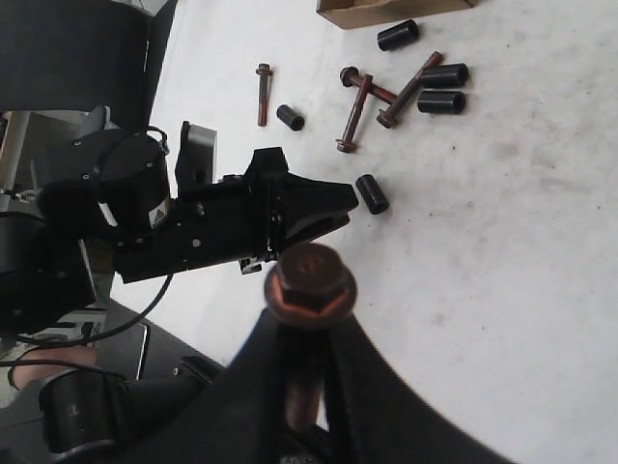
How far from the camera would you say the spot at pixel (223, 355) is?
=> 540 mm.
How far does the camera sit from the spot at pixel (251, 303)?
=> 521 mm.
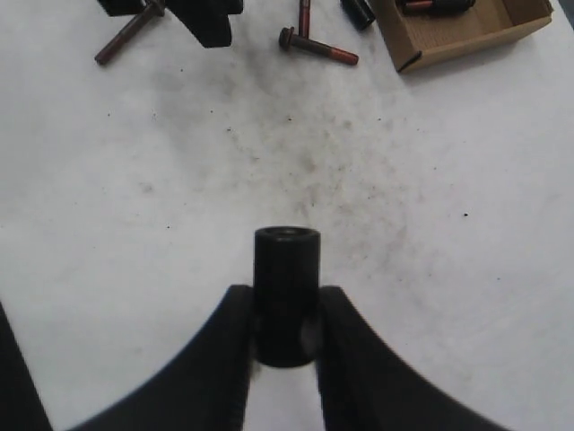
How far from the camera would you say the spot at pixel (398, 277) is?
=> 380 mm.
How far does the camera sit from the spot at pixel (134, 22)?
=> 362 mm.
